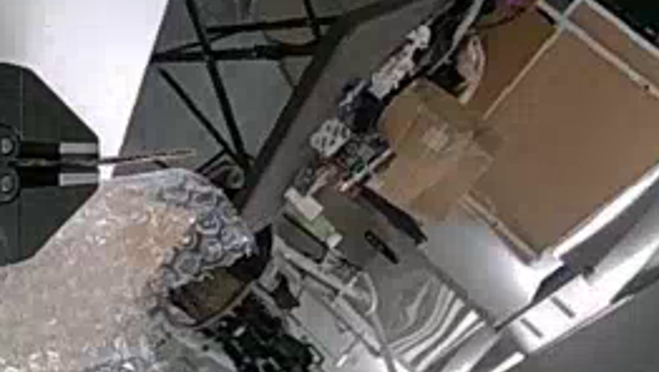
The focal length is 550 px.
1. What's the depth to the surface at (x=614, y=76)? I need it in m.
2.66
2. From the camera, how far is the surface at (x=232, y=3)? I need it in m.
2.00
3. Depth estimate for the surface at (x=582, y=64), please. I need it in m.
2.70
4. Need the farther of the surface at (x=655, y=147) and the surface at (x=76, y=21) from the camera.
surface at (x=655, y=147)
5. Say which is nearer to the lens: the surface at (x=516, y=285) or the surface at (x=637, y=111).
surface at (x=637, y=111)
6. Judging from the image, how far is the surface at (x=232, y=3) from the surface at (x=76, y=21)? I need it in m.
1.75
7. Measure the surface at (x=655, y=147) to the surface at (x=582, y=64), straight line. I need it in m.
0.54
